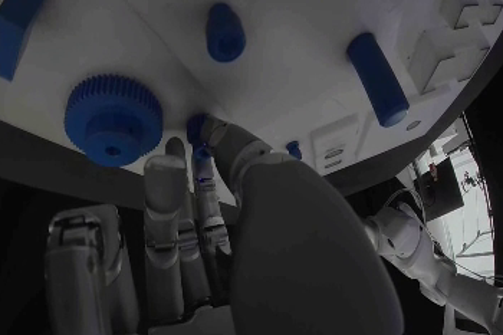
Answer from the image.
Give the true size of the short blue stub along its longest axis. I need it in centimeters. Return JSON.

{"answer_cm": 1.8}

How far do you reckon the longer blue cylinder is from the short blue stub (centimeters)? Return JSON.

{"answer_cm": 6.9}

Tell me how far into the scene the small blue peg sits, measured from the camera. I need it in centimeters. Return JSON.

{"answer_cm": 12.4}

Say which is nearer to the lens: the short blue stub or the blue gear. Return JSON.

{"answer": "short blue stub"}

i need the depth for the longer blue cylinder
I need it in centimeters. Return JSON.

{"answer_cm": 7.0}

